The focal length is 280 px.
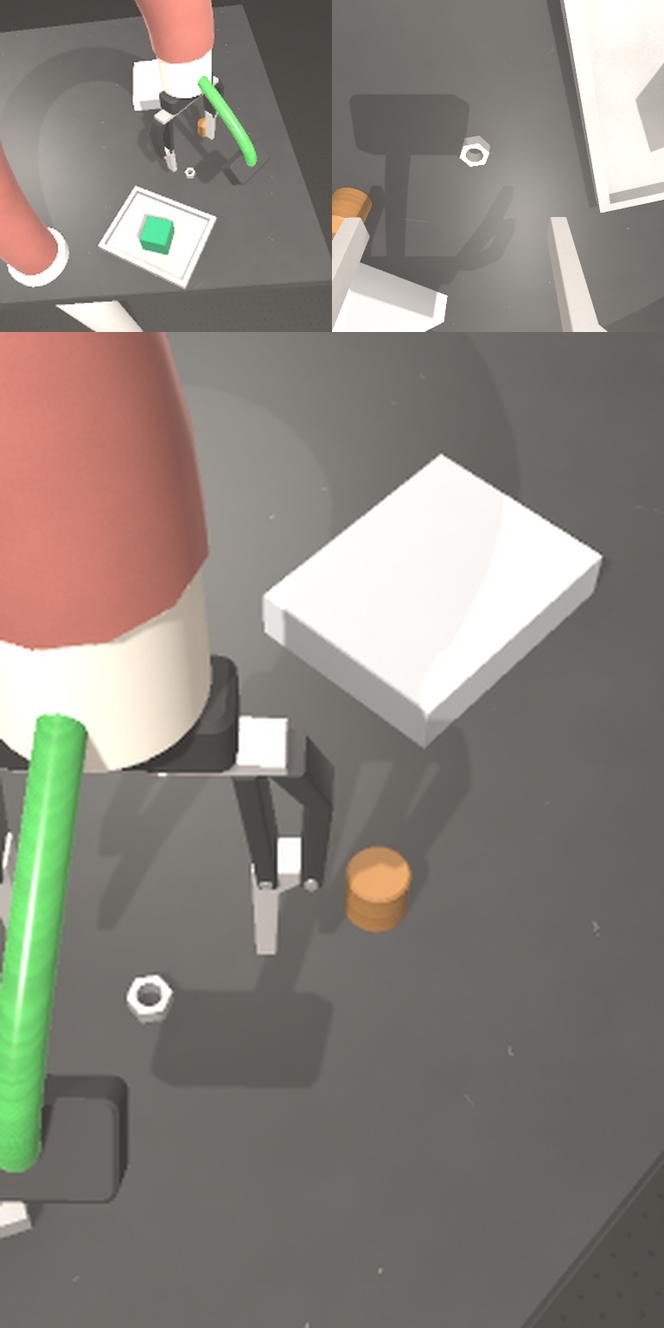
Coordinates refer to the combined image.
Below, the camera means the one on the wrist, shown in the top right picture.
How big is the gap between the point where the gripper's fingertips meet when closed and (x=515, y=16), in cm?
9.9

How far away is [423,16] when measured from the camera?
0.129 metres

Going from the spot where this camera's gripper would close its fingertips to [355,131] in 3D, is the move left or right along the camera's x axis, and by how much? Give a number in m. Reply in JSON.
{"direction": "left", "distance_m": 0.068}

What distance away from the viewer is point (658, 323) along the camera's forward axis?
0.352 m

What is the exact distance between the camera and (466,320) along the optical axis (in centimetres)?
34.6

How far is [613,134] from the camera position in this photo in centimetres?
16.7

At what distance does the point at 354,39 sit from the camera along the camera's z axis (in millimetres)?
135

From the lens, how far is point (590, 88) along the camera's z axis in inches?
5.46

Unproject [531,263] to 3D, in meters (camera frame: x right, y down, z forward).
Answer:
(0.031, 0.091, 0.263)

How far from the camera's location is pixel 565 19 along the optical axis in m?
0.122

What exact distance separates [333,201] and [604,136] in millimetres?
179

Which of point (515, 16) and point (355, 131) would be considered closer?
point (515, 16)

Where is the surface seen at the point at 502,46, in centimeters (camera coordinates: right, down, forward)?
(0.2, -5.8, 13.7)

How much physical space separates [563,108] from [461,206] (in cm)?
10.5

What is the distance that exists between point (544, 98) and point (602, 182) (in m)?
0.068

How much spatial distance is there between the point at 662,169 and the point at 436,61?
15.5 cm

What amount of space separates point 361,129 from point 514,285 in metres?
0.214

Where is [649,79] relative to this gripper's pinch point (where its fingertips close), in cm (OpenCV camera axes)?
(9.6, -7.2, 1.9)

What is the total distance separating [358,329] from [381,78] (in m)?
0.273

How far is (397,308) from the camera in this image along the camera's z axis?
26.2cm

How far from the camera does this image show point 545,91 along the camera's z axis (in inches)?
6.00

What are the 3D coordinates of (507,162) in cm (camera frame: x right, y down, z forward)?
(0.6, -0.3, 18.4)

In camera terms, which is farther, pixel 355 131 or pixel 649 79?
pixel 355 131
